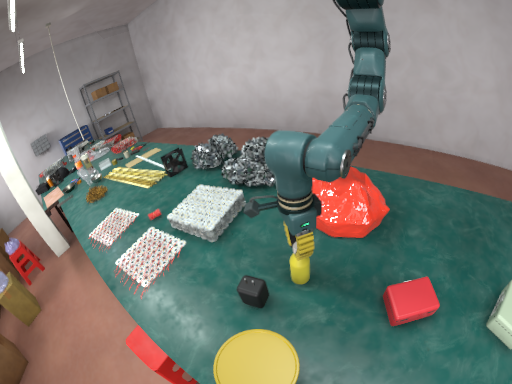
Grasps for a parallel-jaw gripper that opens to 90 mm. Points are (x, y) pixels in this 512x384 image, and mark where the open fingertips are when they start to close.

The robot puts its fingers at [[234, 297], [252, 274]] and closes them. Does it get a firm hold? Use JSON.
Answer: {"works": true}

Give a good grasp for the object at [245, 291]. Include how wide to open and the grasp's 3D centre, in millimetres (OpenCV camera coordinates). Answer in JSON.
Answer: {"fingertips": [[239, 279], [269, 288]], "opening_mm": 79, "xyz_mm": [-5, 213, 494]}

